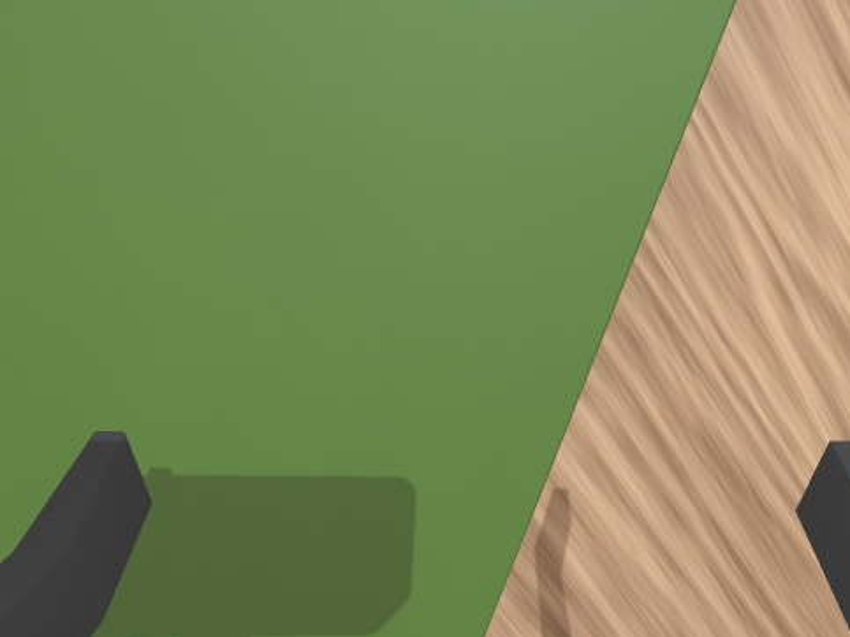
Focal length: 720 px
Give me the side offset to the box at (321, 298), measured from the fingertips. Measure in millimeters. Use signs: + is right.
-30
Say how far the tool tip is from the point at (247, 562). Measure in millimeters.
80
How far is it from the fingertips to the point at (131, 213) (millimeters)?
86
Estimate the camera's range to the box at (321, 298). Measure in millimeters.
146
